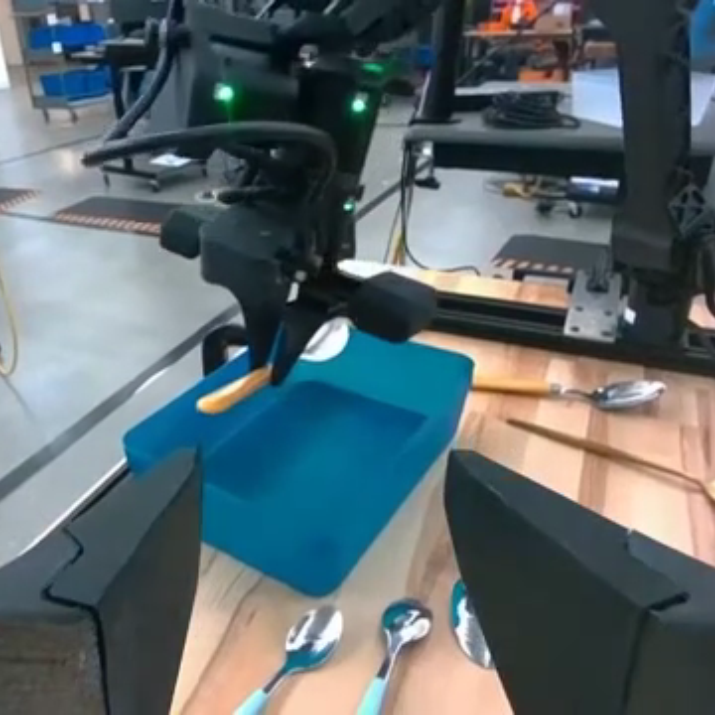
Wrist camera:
The range from the camera to the orange handle at (235, 390) is 17.2 inches.
From the hand's current position, the orange handle at (235, 390) is to the left.
